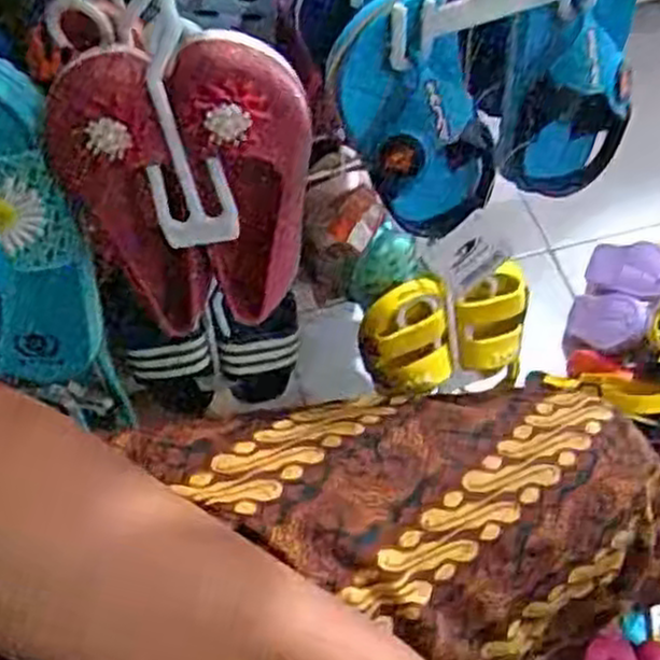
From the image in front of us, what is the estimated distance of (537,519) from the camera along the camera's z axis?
450 mm

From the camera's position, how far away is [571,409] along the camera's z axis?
1.605ft

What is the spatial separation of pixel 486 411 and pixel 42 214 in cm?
26.6

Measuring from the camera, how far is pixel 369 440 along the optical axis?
1.461 feet

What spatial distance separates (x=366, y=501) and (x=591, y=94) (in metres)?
0.238

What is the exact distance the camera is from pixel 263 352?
2.436ft

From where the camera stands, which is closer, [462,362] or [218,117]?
[218,117]

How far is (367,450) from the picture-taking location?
0.441m

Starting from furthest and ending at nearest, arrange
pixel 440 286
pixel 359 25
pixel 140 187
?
pixel 440 286, pixel 140 187, pixel 359 25

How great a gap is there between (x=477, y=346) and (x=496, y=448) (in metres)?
0.247

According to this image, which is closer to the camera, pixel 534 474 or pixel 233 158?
pixel 233 158

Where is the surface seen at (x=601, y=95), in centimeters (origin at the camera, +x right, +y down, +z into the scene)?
(13.9, -12.0, 42.6)

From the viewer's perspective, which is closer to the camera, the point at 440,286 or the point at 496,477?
the point at 496,477

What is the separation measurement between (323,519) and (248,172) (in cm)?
17.4

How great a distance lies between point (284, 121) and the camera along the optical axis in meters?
0.395

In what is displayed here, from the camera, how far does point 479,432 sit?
1.522ft

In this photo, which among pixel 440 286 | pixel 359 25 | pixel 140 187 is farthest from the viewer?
pixel 440 286

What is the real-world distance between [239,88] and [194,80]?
0.022 metres

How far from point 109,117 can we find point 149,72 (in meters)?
0.028

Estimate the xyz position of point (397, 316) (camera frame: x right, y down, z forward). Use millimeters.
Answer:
(54, -11, 668)

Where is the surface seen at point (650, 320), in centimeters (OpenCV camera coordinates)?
(37.9, -1.2, 99.2)

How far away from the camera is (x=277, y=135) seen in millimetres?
398

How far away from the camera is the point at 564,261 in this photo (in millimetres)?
1265
